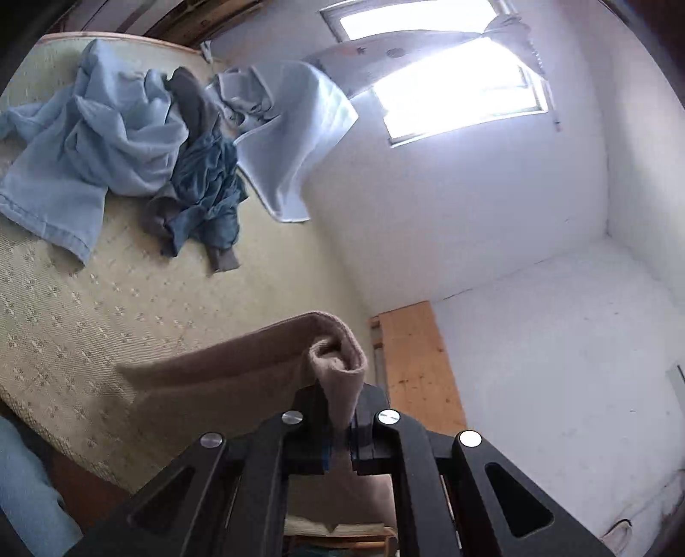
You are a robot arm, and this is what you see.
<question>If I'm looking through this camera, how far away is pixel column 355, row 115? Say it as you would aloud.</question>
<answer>one hundred seven centimetres</answer>
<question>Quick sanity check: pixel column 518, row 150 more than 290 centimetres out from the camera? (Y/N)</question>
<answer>N</answer>
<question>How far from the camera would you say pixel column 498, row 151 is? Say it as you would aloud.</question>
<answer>one hundred twenty-one centimetres</answer>
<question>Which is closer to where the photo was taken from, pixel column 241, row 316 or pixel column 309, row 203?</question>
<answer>pixel column 241, row 316</answer>
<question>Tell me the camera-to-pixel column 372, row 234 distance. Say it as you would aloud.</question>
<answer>one hundred sixty centimetres</answer>
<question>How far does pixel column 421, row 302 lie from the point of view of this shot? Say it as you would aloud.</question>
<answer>one hundred ninety-one centimetres</answer>
